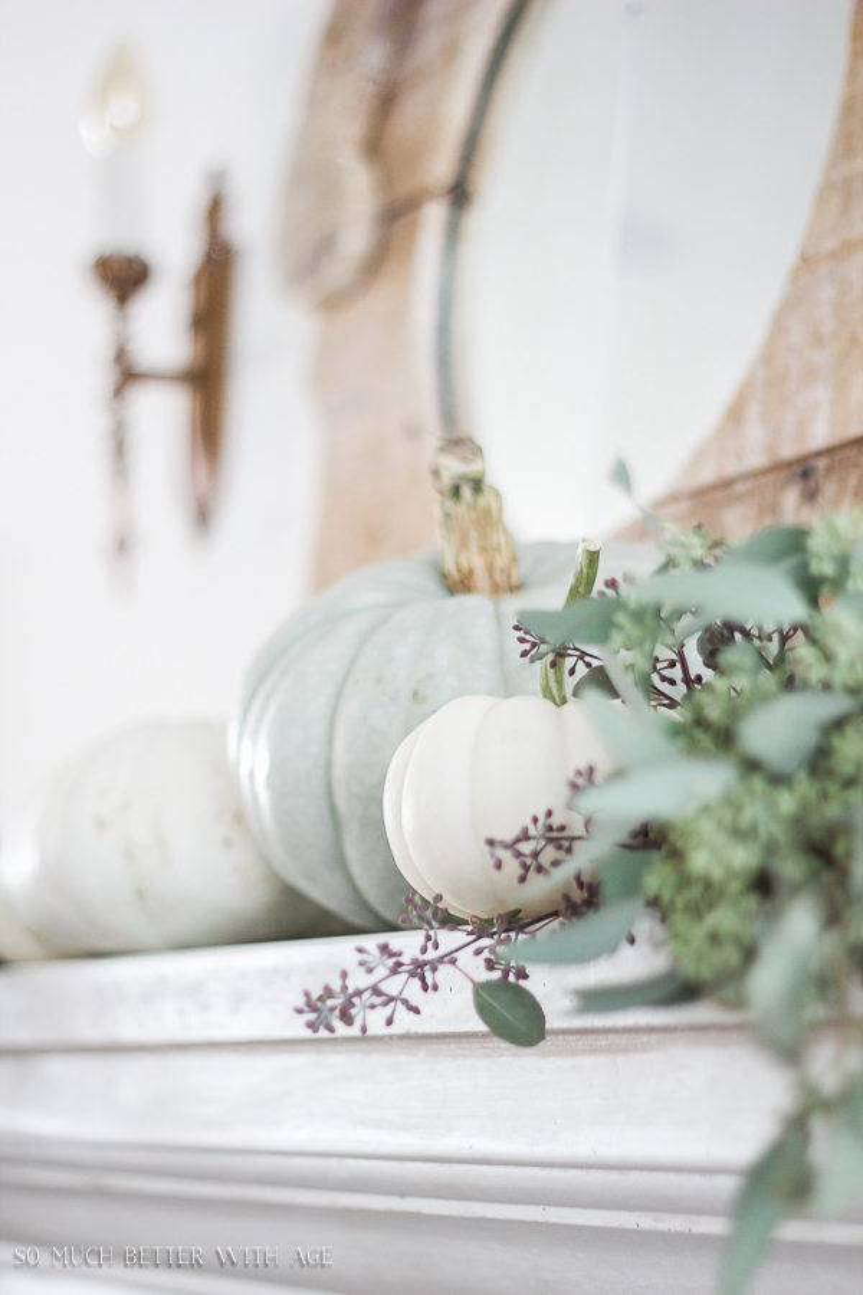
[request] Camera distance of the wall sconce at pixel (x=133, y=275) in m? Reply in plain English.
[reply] It's 1.39 meters away.
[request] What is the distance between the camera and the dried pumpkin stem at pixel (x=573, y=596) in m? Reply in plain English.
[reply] Approximately 0.77 meters.
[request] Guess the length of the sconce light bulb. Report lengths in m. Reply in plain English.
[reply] Looks like 0.09 meters.
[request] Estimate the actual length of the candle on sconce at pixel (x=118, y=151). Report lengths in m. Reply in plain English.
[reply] 0.16 meters.
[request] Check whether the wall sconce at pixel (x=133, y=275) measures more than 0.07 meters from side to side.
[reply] Yes.
